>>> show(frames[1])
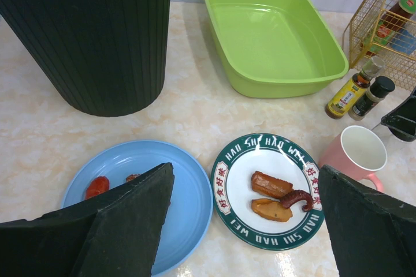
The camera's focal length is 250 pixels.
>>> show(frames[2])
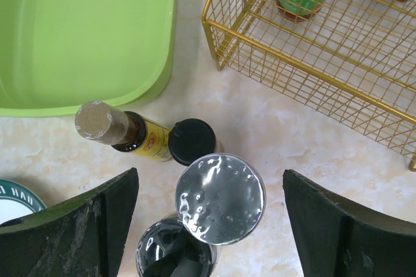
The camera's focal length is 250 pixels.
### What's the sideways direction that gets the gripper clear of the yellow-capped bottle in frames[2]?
Right.

